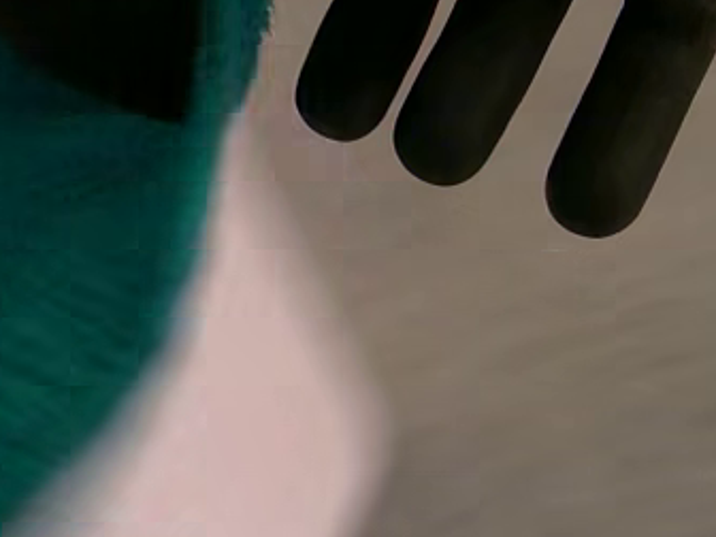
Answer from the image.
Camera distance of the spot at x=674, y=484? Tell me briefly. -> Close to 66.4 cm.
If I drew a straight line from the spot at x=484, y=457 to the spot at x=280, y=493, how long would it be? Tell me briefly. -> Around 21.4 cm, point to point.
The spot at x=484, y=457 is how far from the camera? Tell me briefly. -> Roughly 70.7 cm.
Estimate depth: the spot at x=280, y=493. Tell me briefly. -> That's 55.9 cm.
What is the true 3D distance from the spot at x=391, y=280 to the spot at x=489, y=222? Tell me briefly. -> Approximately 9.2 cm.
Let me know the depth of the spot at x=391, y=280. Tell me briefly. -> The depth is 66.9 cm.
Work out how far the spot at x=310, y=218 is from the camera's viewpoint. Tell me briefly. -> It's 66.7 cm away.
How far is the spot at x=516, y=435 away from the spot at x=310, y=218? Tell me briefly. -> approx 24.1 cm
